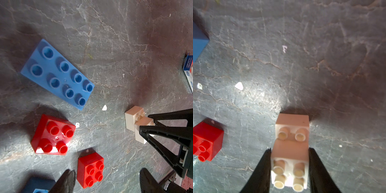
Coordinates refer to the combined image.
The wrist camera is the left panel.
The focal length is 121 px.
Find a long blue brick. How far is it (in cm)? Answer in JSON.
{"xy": [57, 74], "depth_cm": 10.9}
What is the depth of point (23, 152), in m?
0.119
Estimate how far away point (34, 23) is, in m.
0.105
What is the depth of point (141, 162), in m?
0.299
